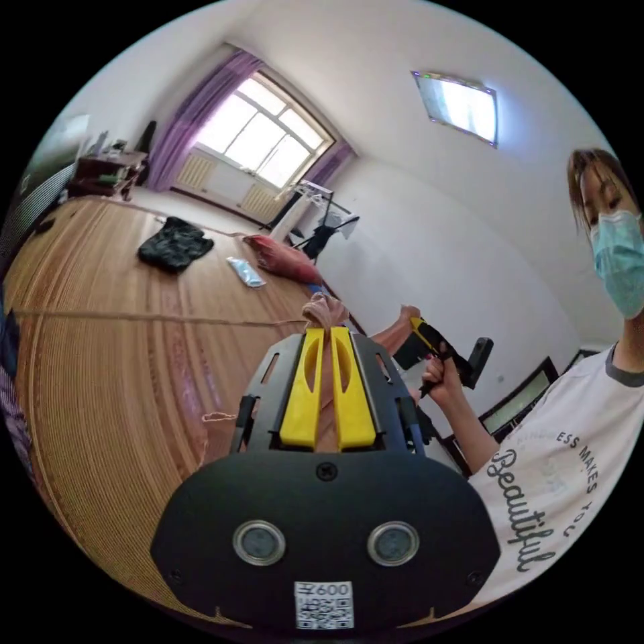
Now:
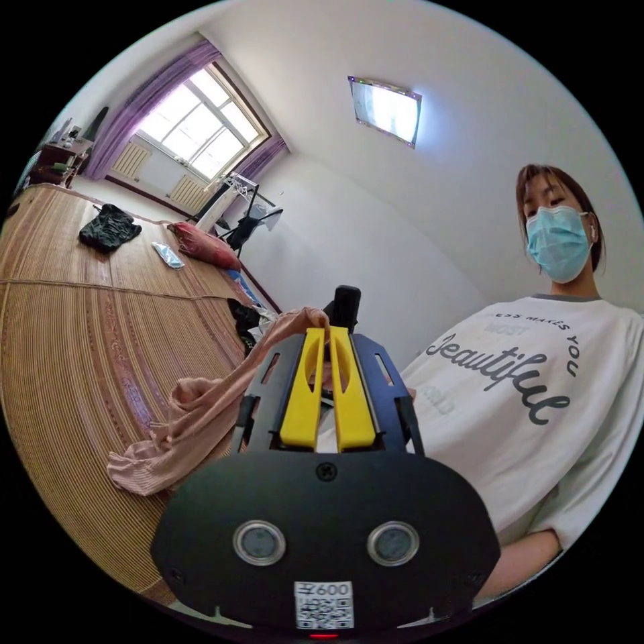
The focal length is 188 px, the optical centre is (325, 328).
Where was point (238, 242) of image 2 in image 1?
[314, 252]
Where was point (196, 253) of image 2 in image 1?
[276, 269]
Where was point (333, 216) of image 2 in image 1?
[412, 223]
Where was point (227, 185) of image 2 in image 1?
[299, 193]
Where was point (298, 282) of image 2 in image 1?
[377, 294]
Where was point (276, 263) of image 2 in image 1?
[354, 273]
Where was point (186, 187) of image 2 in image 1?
[257, 196]
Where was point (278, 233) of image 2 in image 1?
[354, 241]
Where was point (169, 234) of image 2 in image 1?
[246, 247]
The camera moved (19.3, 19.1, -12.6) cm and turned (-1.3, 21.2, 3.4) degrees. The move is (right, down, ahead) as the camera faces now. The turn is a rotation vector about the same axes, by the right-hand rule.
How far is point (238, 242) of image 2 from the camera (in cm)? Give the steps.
Same point in image 1: (314, 252)
Lens distortion: too large to triangulate
Depth by eye ≈ 334.7 cm
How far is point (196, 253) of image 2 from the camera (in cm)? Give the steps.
Same point in image 1: (276, 269)
Lens distortion: too large to triangulate
Depth by eye ≈ 146.1 cm
